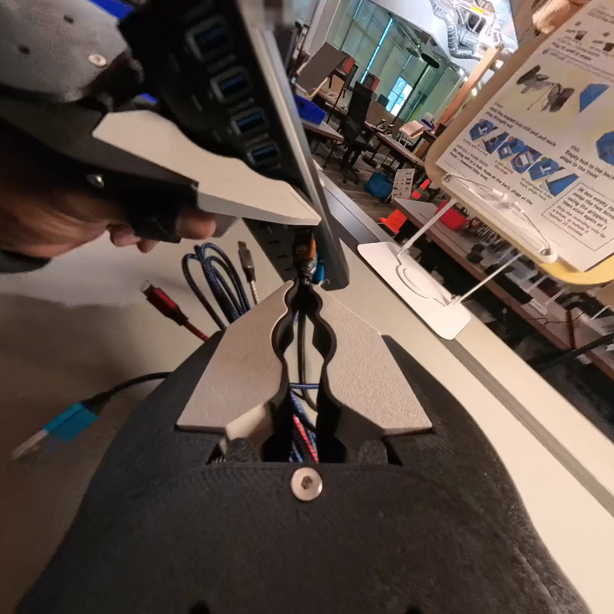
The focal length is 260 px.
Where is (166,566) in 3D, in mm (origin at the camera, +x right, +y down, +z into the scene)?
(-22, 41, 41)

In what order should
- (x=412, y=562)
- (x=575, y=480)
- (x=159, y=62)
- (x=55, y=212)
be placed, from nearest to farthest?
(x=412, y=562) < (x=159, y=62) < (x=55, y=212) < (x=575, y=480)

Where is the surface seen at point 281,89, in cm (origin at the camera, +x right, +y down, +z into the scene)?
(-1.0, -9.1, 10.7)

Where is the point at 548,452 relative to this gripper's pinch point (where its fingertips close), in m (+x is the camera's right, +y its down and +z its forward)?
(0.313, 0.202, 0.178)

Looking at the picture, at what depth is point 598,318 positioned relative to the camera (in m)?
1.458

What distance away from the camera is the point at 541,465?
1.019 ft

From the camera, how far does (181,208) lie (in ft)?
0.418

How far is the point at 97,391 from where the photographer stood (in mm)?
162

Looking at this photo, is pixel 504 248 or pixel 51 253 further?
pixel 504 248

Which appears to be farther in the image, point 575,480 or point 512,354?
point 512,354

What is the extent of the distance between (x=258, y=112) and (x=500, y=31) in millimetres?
6706

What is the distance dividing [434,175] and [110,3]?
611 mm

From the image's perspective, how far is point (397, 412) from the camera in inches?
2.72

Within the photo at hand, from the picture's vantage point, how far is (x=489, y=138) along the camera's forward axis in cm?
41.3

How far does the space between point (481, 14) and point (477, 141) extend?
6.867 metres

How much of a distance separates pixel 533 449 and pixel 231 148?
1.493 ft

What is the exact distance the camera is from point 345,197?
0.637 meters

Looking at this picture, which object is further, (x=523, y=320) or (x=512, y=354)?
(x=523, y=320)

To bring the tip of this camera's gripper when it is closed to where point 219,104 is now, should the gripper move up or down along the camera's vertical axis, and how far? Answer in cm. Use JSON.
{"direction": "up", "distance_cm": 7.2}

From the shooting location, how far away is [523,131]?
387 millimetres

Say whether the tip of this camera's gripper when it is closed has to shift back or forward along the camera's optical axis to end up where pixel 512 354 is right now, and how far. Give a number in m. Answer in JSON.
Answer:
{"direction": "forward", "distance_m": 0.326}

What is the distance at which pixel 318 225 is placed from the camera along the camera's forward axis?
0.151 m

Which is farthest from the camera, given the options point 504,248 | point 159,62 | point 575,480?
point 504,248

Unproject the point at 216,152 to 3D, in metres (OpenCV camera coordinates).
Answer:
(-0.045, -0.076, 0.126)

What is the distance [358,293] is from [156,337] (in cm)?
26.7

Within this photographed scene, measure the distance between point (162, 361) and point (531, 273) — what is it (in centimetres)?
198.2

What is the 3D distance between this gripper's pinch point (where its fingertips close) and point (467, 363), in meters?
0.350
